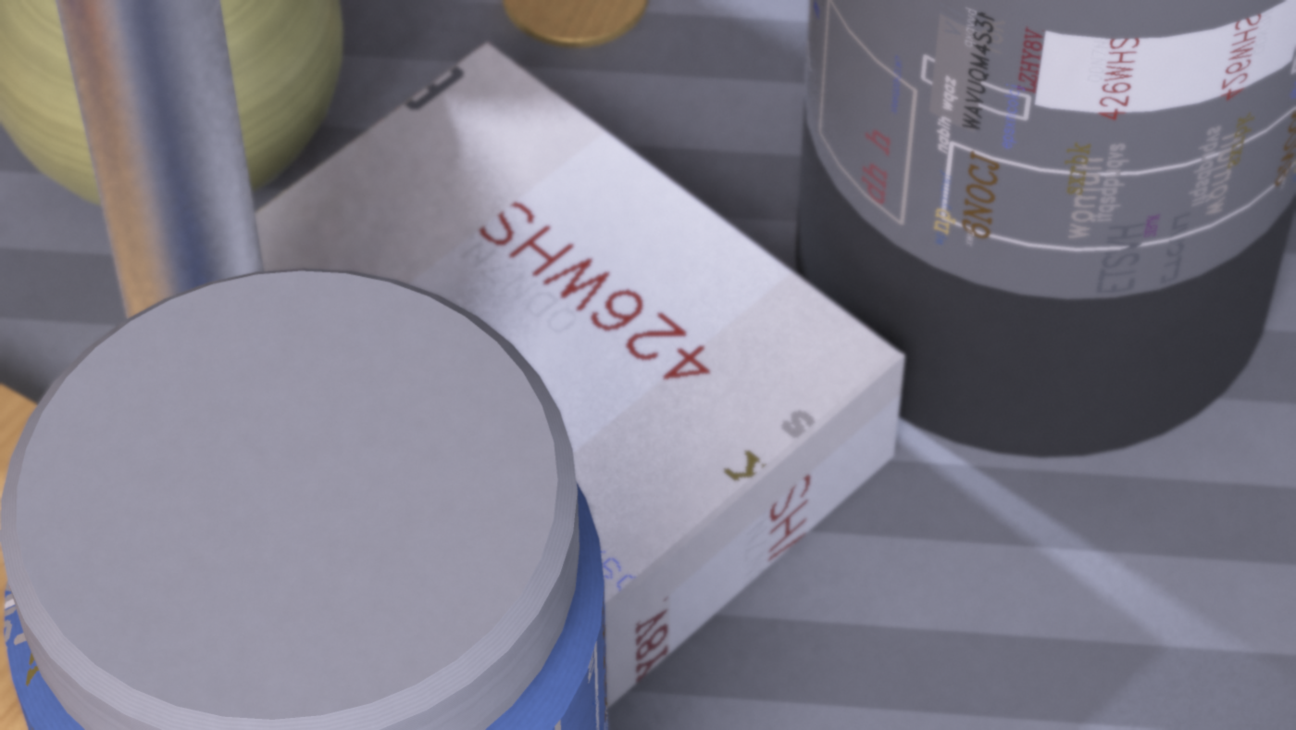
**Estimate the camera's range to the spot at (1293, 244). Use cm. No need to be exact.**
50 cm

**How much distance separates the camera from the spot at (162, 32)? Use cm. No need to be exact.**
36 cm

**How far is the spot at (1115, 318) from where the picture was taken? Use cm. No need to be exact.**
45 cm

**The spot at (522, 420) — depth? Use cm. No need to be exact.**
33 cm

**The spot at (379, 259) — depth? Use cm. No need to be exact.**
47 cm

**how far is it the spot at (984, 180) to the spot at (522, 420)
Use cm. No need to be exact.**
12 cm

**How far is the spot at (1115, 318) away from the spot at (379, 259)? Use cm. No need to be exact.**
11 cm

